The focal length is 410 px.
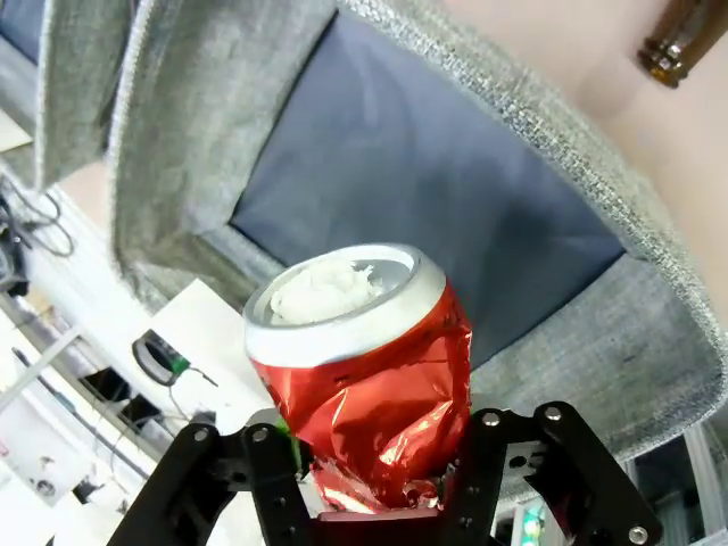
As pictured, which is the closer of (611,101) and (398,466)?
(398,466)

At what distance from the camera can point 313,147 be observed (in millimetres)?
239

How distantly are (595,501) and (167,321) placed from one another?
24.3 centimetres

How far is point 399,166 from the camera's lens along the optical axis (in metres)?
0.231

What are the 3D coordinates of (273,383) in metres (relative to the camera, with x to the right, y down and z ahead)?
(-0.025, 0.028, 0.110)

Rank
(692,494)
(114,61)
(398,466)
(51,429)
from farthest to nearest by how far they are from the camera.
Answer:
(692,494) → (51,429) → (114,61) → (398,466)

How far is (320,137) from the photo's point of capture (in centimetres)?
23.4

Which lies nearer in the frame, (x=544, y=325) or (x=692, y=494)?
(x=544, y=325)

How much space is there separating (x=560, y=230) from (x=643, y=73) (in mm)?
102

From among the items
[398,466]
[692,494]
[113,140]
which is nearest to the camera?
[398,466]

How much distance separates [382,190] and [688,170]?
183mm

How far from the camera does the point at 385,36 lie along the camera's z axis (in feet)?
0.631

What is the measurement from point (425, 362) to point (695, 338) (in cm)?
14.2

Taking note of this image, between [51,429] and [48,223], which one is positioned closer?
[48,223]

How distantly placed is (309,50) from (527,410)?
252mm

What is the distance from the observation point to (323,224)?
26.6 cm

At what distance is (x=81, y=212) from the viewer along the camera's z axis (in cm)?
34.0

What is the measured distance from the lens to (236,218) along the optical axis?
28.3 cm

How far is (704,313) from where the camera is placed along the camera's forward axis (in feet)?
0.354

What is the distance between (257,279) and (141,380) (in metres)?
0.587

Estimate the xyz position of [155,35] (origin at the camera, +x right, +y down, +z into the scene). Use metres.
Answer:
(-0.085, -0.099, 0.133)

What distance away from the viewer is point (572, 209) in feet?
0.680

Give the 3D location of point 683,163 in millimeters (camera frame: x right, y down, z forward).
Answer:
(177, -65, 176)
